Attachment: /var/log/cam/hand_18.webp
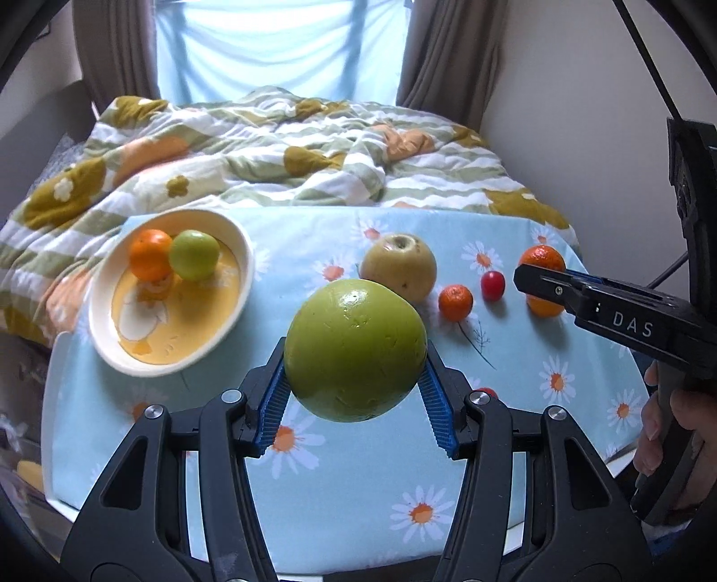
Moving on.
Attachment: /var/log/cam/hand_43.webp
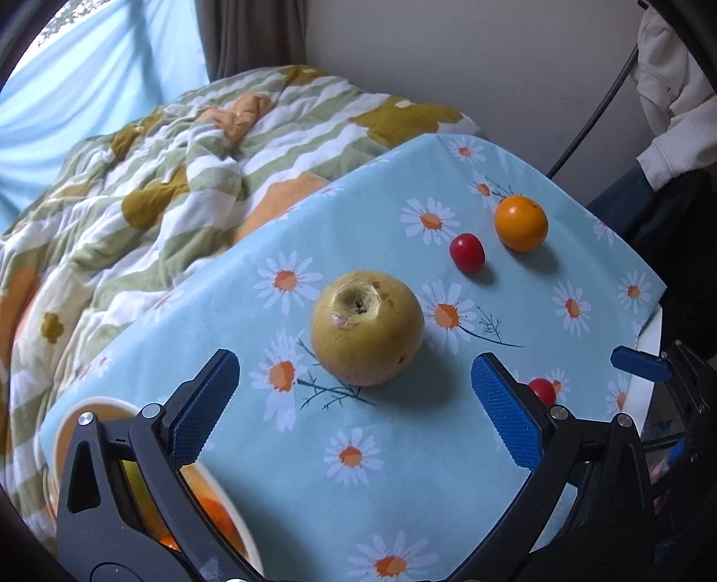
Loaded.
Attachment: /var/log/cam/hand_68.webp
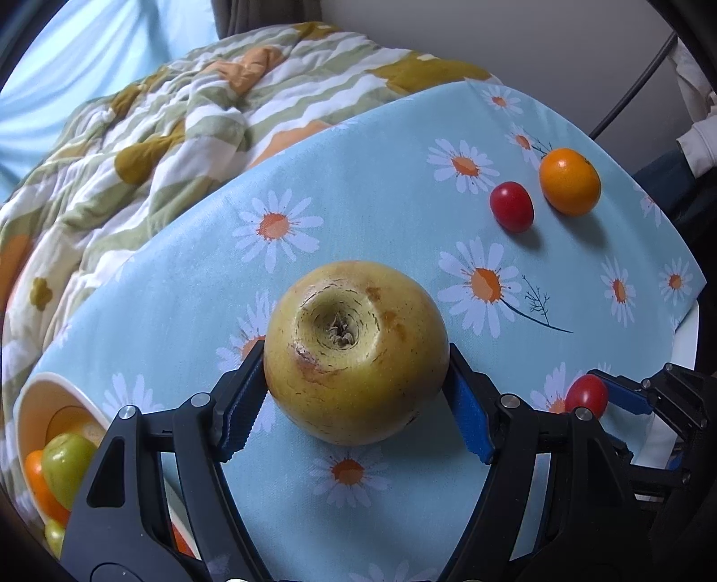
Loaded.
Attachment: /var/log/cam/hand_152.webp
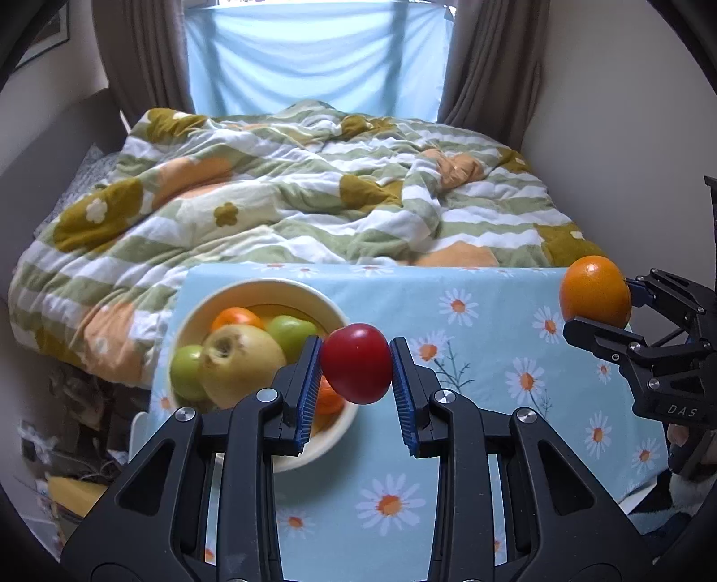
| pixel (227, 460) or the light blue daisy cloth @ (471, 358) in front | pixel (227, 460) |
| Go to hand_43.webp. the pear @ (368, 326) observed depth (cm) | 14.0 |
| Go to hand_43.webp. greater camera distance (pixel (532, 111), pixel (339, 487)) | pixel (532, 111) |
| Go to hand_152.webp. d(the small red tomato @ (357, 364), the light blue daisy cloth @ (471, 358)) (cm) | 23.2 |
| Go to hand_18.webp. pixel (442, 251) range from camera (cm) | 32.7 |
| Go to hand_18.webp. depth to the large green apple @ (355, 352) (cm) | 8.2 |
